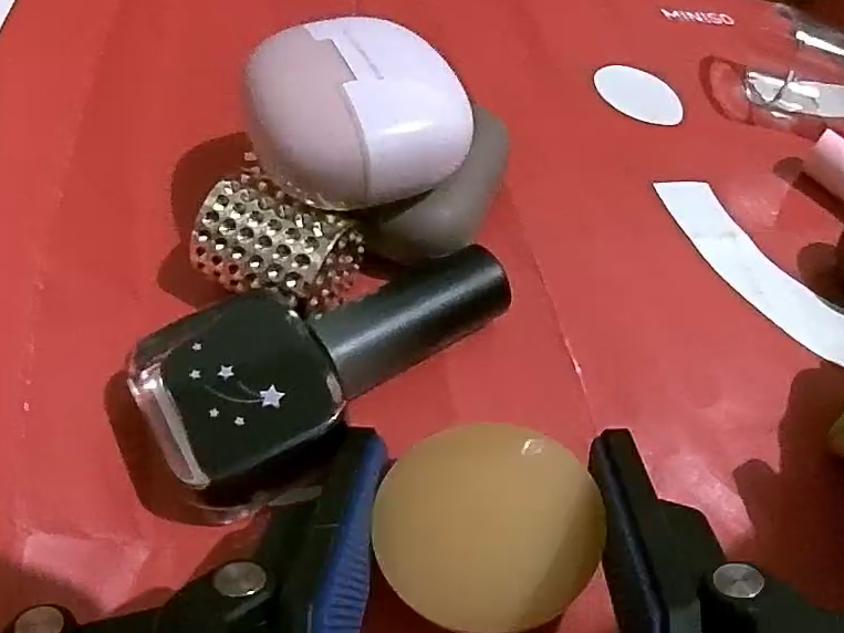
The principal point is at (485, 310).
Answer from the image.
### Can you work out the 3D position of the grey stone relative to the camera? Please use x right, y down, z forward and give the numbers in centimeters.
-0.8, -1.4, 14.6

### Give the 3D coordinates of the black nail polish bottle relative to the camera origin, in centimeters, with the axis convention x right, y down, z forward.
-3.3, 1.8, 11.4

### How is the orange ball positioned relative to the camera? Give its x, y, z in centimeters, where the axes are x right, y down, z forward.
0.1, 3.9, 10.1

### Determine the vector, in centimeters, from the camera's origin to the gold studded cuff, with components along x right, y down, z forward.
-4.0, -0.7, 12.9

